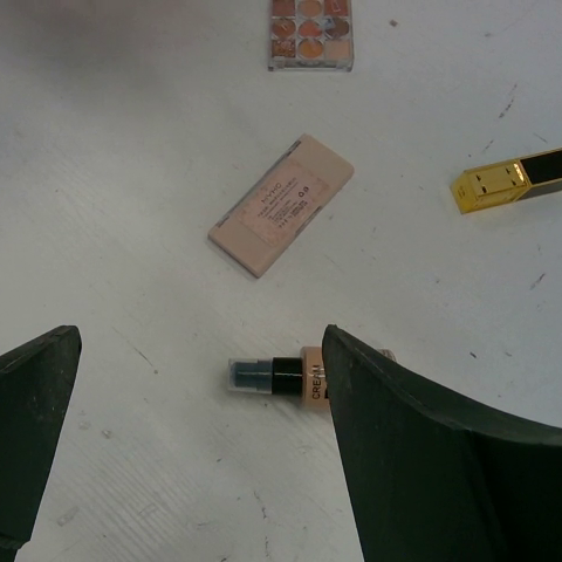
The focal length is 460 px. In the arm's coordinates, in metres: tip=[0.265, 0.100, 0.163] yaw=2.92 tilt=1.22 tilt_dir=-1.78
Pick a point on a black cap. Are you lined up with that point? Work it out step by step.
Black cap: at (295, 375)
Spot straight below the gripper: (217, 391)
Error right in the picture ~ 0.046 m
Error up in the picture ~ 0.005 m
Picture right, in the arm's axes = (cos(yaw), sin(yaw)) = (cos(2.92), sin(2.92)) = (-0.976, 0.220)
Picture up, in the arm's axes = (-sin(yaw), cos(yaw)) = (-0.220, -0.976)
Move = error right * picture right + error up * picture up = 0.046 * (-0.976, 0.220) + 0.005 * (-0.220, -0.976) = (-0.046, 0.005) m
New position = tip + move = (0.265, 0.100) + (-0.046, 0.005) = (0.219, 0.105) m
Length of the move = sqrt((-0.046)**2 + 0.005**2) = 0.046 m
Lined up (within 0.02 m)? 0.046 >= 0.02, so no
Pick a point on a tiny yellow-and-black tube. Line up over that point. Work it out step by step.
Tiny yellow-and-black tube: at (518, 179)
Spot straight below the gripper: (217, 391)
Error right in the picture ~ 0.198 m
Error up in the picture ~ 0.132 m
Picture right, in the arm's axes = (cos(yaw), sin(yaw)) = (cos(2.92), sin(2.92)) = (-0.976, 0.220)
Picture up, in the arm's axes = (-sin(yaw), cos(yaw)) = (-0.220, -0.976)
Move = error right * picture right + error up * picture up = 0.198 * (-0.976, 0.220) + 0.132 * (-0.220, -0.976) = (-0.222, -0.085) m
New position = tip + move = (0.265, 0.100) + (-0.222, -0.085) = (0.043, 0.015) m
Length of the move = sqrt((-0.222)**2 + (-0.085)**2) = 0.238 m
Already lined up (within 0.02 m)? 0.238 >= 0.02, so no
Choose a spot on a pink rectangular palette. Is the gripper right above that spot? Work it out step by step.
Pink rectangular palette: at (281, 205)
Spot straight below the gripper: (217, 391)
Error right in the picture ~ 0.044 m
Error up in the picture ~ 0.123 m
Picture right, in the arm's axes = (cos(yaw), sin(yaw)) = (cos(2.92), sin(2.92)) = (-0.976, 0.220)
Picture up, in the arm's axes = (-sin(yaw), cos(yaw)) = (-0.220, -0.976)
Move = error right * picture right + error up * picture up = 0.044 * (-0.976, 0.220) + 0.123 * (-0.220, -0.976) = (-0.070, -0.110) m
New position = tip + move = (0.265, 0.100) + (-0.070, -0.110) = (0.195, -0.010) m
Length of the move = sqrt((-0.070)**2 + (-0.110)**2) = 0.130 m
Lined up (within 0.02 m)? 0.130 >= 0.02, so no
